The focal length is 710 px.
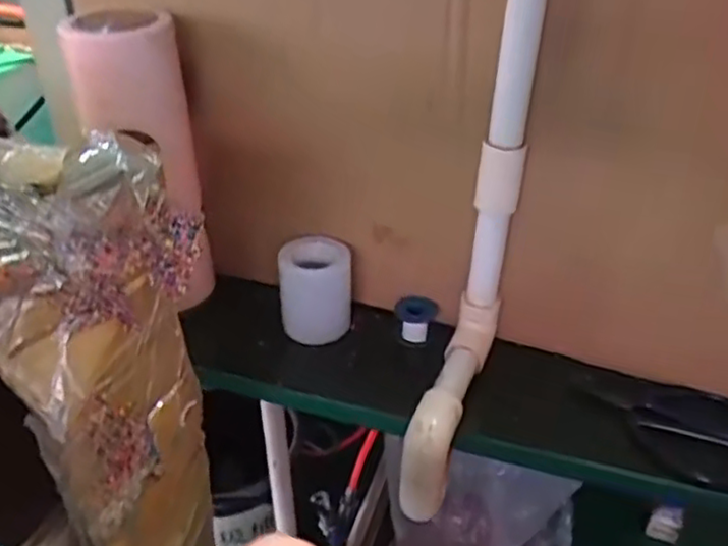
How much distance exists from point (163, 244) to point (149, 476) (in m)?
0.111

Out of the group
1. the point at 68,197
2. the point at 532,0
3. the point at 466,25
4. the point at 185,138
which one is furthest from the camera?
the point at 185,138

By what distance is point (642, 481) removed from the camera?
0.415 meters

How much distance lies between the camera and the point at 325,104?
0.464m

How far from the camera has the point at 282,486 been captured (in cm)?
66.2

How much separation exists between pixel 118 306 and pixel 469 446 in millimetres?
238

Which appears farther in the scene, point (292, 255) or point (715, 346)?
point (292, 255)

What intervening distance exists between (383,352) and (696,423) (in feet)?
0.690

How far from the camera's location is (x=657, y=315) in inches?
17.38

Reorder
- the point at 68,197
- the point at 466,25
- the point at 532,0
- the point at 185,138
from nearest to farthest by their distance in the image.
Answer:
the point at 68,197 → the point at 532,0 → the point at 466,25 → the point at 185,138

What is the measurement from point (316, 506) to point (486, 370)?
1.668ft

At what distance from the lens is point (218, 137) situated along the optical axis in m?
0.487

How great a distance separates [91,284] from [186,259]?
0.045 meters

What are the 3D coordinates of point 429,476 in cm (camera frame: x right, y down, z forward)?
(3.9, 12.1, 42.2)

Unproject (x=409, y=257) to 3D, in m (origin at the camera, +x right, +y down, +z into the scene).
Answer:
(0.032, -0.011, 0.502)

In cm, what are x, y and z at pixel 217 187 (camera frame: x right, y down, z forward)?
(-10.5, -6.1, 50.9)

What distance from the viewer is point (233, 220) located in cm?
52.2

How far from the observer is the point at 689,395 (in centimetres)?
45.7

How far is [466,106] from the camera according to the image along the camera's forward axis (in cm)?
44.6

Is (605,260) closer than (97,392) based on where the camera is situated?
No

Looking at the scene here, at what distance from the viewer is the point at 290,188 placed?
501 millimetres

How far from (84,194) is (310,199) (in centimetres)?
23.3

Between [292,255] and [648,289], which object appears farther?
[292,255]
